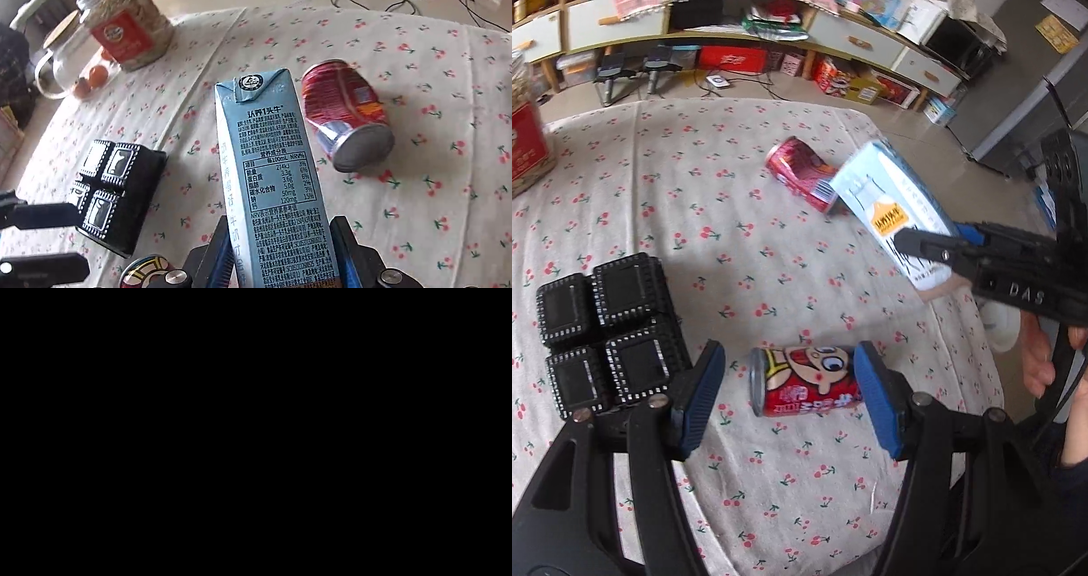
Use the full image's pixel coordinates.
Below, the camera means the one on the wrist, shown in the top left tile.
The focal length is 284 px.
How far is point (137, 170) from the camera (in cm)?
24.0
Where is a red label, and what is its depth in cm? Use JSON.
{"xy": [123, 26], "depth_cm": 31.2}
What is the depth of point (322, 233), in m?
0.089
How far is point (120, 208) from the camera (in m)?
0.221
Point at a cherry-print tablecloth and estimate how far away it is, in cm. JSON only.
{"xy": [467, 196], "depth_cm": 18.3}
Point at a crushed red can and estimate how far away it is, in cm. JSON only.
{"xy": [346, 112], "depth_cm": 21.3}
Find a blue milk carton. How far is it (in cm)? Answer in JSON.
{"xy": [278, 210], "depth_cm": 9.2}
